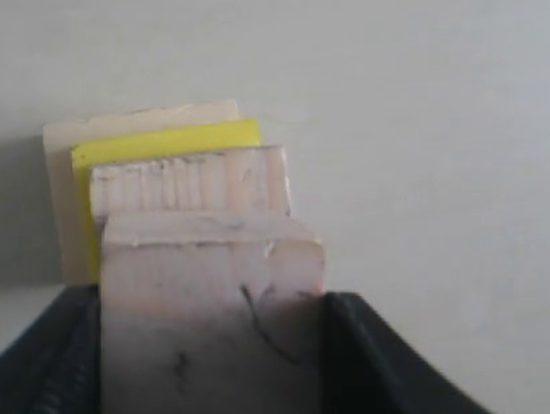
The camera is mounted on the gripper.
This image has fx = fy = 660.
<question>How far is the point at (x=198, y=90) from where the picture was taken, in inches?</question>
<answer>I'd estimate 13.6 in.</answer>
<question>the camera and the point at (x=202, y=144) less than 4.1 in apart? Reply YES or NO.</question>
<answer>NO</answer>
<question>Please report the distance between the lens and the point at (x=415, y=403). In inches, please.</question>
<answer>That's 3.3 in.</answer>
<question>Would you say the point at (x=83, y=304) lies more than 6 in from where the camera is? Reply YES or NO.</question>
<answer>NO</answer>
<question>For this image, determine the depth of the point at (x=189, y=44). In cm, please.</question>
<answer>Around 34.2 cm.</answer>
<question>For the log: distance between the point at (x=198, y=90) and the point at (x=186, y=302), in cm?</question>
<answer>Approximately 24.8 cm.</answer>
